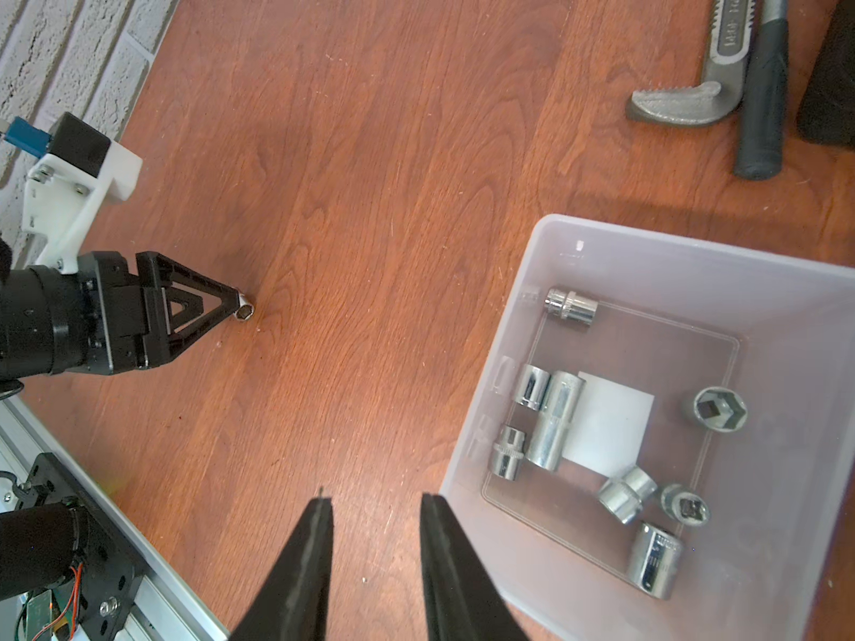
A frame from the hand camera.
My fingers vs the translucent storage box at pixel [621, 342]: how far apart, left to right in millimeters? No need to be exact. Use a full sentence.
Relative to the jaws, the side-to-side position of the translucent storage box at pixel [621, 342] is 132 mm to the right.
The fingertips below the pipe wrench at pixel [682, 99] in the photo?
Yes.
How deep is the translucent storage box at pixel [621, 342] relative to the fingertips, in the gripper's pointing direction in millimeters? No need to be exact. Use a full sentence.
In the pointing direction, the distance still to close between the jaws and the translucent storage box at pixel [621, 342] is 110 mm.
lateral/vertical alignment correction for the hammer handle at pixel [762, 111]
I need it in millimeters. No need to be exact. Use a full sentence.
The sideways and vertical offset from the gripper's axis to the hammer handle at pixel [762, 111] is 199 mm to the right and 93 mm up.
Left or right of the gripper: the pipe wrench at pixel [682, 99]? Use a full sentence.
In the photo, the pipe wrench at pixel [682, 99] is found to the right of the gripper.
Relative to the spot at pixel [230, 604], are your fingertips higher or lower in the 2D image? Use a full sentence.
In the 2D image, the fingertips appear higher than the spot at pixel [230, 604].
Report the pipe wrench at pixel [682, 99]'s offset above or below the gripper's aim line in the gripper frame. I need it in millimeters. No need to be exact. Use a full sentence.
Viewed through the wrist-mounted camera, the pipe wrench at pixel [682, 99] is displaced vertically from the gripper's boresight by 99 mm up.
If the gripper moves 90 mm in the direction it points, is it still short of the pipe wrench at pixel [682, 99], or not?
Yes.
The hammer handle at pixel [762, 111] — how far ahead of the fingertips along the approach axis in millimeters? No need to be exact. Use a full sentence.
In the gripper's forward direction, the gap from the tips to the hammer handle at pixel [762, 111] measures 151 mm.
